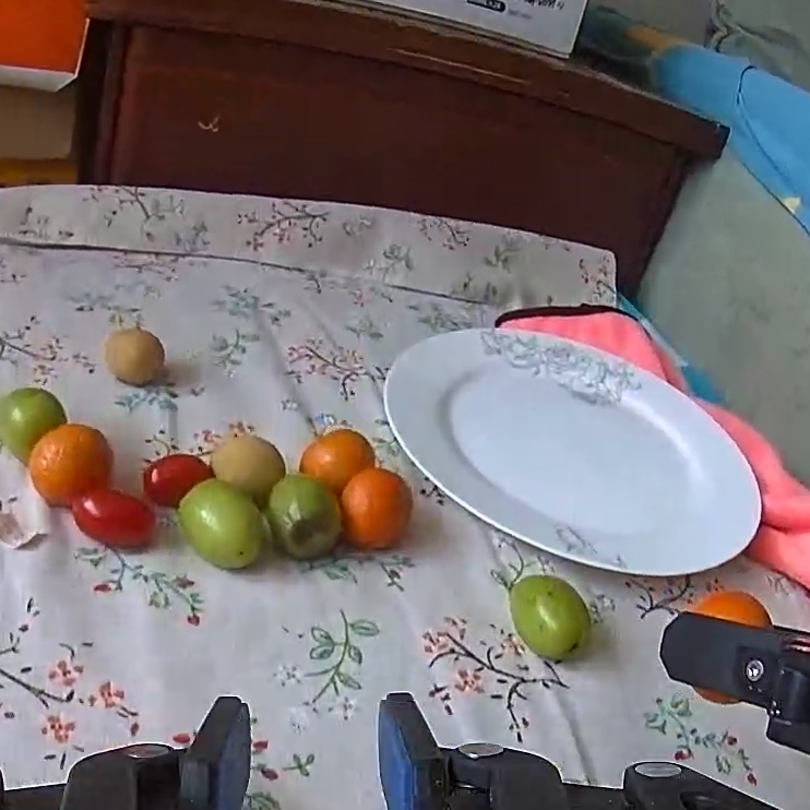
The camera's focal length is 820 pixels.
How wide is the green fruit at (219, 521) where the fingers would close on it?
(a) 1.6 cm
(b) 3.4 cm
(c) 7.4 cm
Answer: (b) 3.4 cm
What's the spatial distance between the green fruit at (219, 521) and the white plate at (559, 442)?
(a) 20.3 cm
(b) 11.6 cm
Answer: (a) 20.3 cm
